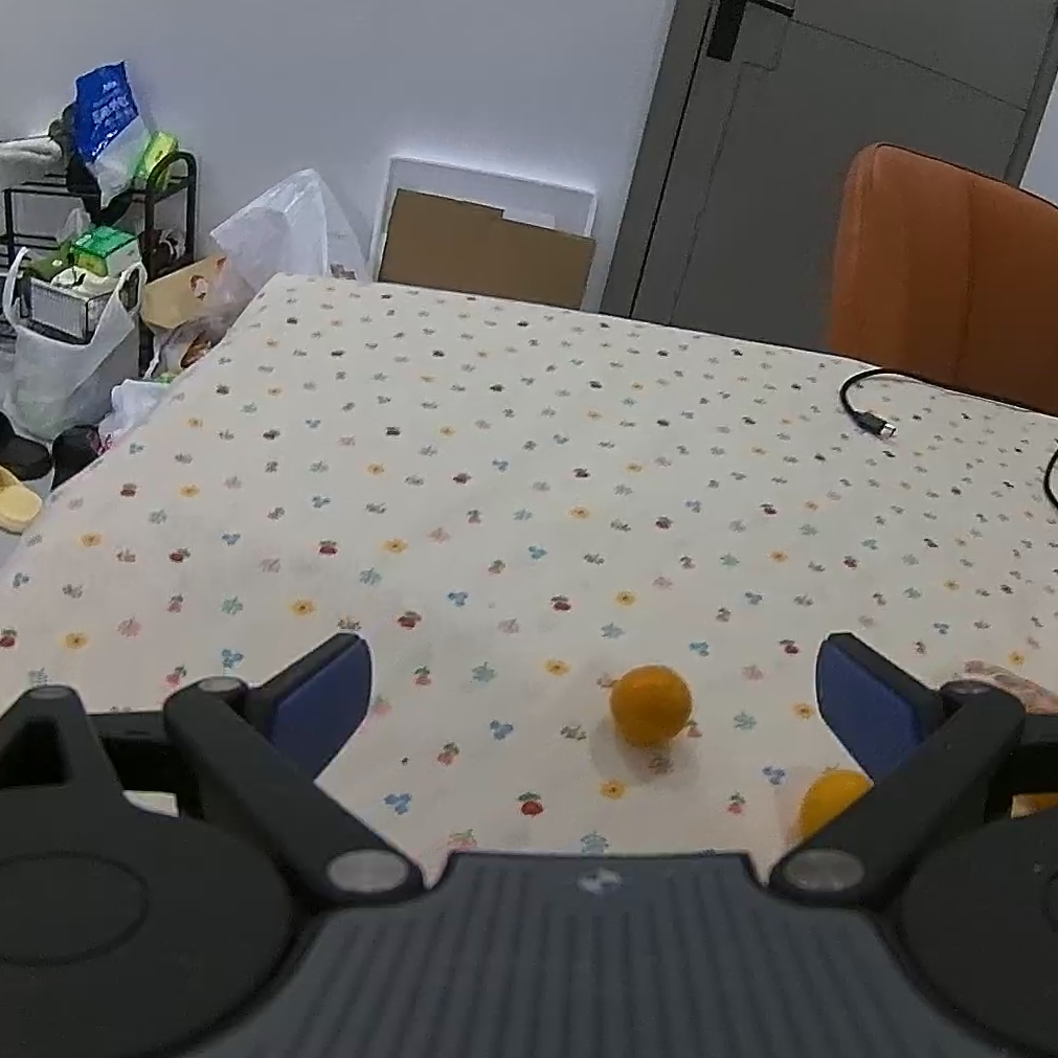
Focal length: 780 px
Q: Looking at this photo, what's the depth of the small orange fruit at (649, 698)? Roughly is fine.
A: About 23 cm.
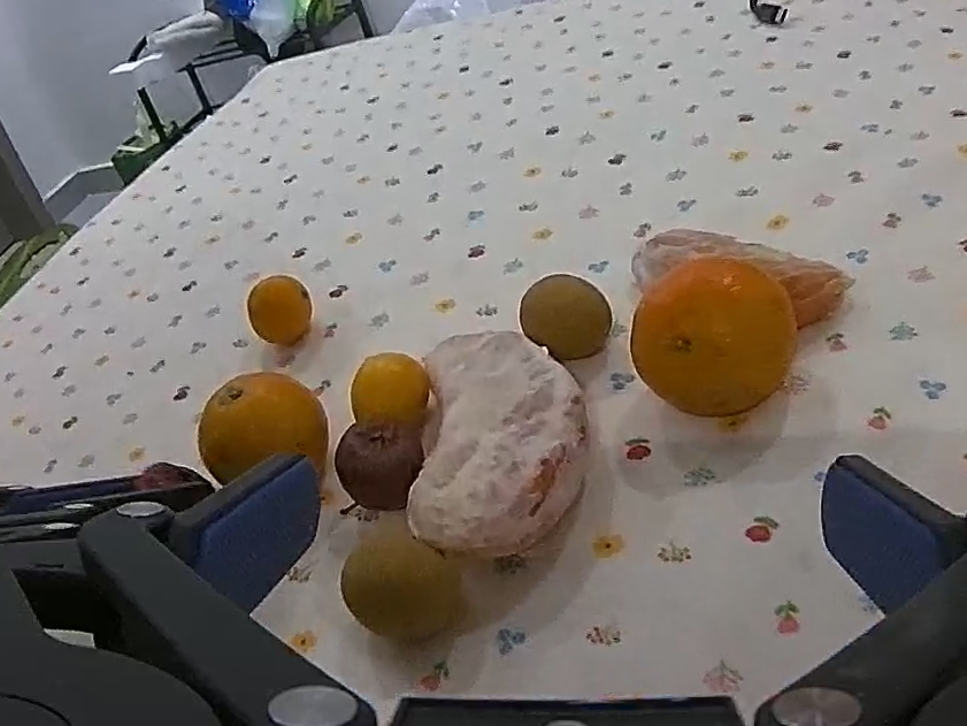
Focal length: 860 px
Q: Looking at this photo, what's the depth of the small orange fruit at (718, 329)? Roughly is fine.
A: About 21 cm.
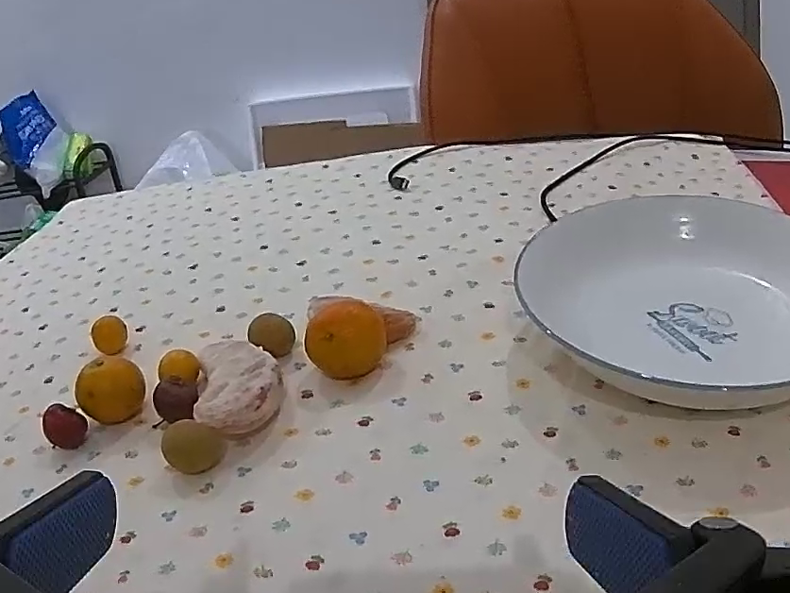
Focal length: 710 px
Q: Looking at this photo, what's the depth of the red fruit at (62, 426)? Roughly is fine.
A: About 35 cm.
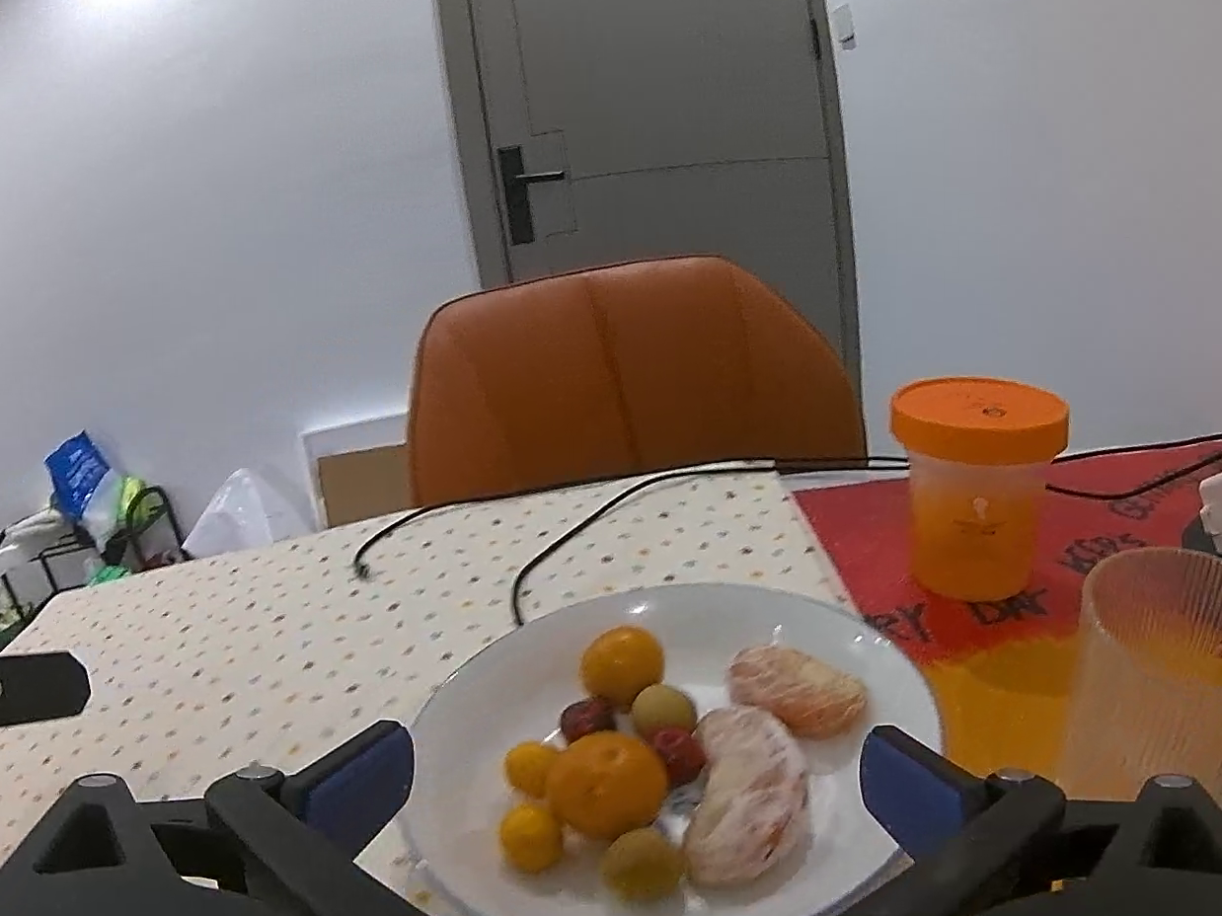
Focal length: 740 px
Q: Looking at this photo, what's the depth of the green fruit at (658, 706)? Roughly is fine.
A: About 30 cm.
